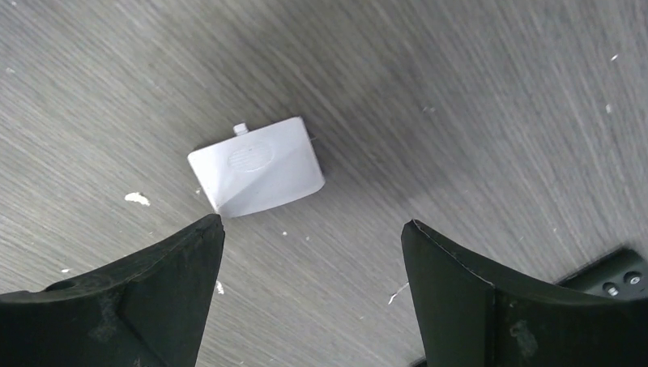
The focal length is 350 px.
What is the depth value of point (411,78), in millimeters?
Point (411,78) sits about 134 mm away.

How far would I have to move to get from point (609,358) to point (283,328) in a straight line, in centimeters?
I get 18.3 cm.

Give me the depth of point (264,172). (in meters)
Somewhere near 0.144 m.

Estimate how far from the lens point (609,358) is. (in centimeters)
The depth is 4.8 cm.

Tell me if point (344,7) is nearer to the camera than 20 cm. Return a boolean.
true

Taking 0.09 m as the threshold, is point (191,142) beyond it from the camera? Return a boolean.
true

